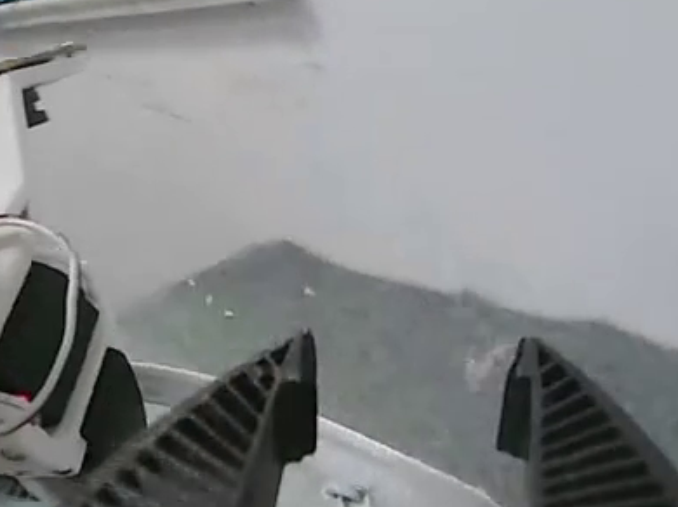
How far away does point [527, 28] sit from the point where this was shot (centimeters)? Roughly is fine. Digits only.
48
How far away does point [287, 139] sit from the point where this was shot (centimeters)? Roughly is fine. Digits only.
70
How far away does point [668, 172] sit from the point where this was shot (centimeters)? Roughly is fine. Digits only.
44
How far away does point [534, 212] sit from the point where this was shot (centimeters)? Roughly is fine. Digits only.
52
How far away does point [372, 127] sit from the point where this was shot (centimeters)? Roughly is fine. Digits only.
61
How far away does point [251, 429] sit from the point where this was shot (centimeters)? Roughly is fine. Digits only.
11
